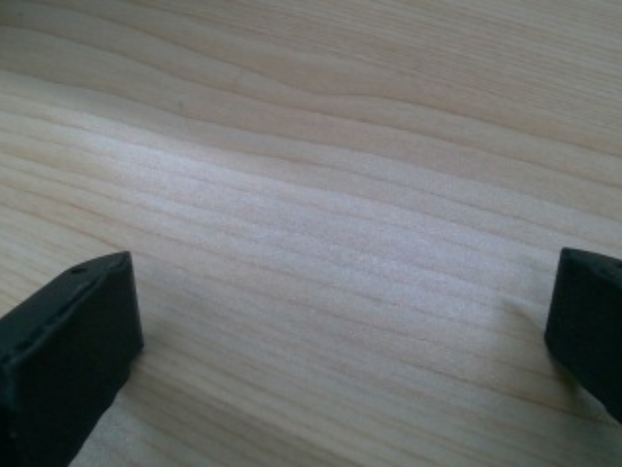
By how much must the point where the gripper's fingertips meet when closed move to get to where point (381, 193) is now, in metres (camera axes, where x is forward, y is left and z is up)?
(0.005, -0.012, 0.017)

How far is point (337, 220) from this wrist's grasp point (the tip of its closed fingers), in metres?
0.010

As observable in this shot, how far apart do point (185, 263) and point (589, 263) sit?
0.286ft

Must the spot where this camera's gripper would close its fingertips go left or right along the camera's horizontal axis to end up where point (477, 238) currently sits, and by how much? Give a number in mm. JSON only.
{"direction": "right", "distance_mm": 36}

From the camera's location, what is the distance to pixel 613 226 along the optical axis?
114 mm

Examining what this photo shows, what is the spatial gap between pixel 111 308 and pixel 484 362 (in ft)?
0.264

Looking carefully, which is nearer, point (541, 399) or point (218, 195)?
point (541, 399)

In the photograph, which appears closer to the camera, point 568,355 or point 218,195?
point 568,355

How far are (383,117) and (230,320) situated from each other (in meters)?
0.076

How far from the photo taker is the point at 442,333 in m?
0.100

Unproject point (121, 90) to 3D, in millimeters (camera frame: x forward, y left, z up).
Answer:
(133, 60, 46)

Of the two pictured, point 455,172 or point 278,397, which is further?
point 455,172

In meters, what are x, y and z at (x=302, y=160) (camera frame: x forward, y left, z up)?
(0.122, 0.003, 0.021)

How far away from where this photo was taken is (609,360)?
0.070 m

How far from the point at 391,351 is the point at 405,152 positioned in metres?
0.058

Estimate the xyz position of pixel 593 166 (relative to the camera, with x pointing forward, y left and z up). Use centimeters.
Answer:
(12.3, -8.2, 2.0)

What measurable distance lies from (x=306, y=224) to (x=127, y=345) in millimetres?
53

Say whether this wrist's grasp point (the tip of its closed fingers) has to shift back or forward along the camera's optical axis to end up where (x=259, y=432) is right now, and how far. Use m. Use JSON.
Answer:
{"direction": "back", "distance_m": 0.022}

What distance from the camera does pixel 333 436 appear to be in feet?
0.296

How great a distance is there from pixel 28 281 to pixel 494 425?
0.115 m

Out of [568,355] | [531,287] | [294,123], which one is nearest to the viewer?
[568,355]

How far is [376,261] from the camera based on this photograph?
0.356 ft

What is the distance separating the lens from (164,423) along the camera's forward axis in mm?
91

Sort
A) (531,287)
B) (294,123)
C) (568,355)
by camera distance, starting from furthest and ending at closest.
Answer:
(294,123) > (531,287) > (568,355)

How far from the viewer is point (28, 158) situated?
121 mm

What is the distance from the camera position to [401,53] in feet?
0.468

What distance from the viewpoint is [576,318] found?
0.252 ft
